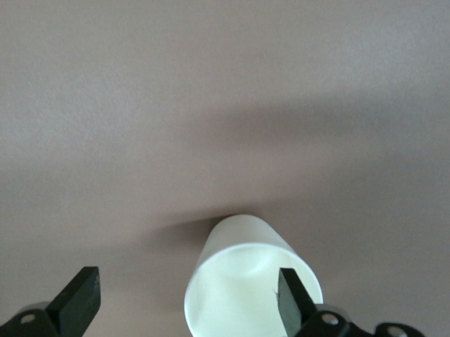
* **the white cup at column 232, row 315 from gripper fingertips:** 6 cm
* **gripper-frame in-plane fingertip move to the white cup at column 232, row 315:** right: 3 cm, down: 4 cm
